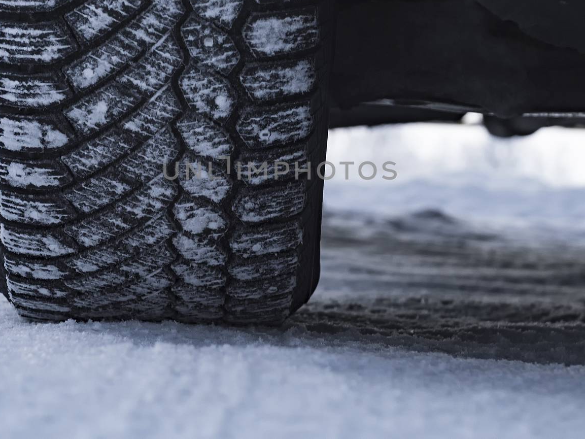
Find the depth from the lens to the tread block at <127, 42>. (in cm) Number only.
69.9
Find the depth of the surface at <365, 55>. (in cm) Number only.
85.2
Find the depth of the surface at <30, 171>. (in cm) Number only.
72.7
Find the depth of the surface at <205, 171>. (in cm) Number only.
72.5
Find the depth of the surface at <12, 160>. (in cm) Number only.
72.9
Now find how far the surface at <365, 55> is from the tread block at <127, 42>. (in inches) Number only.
8.6
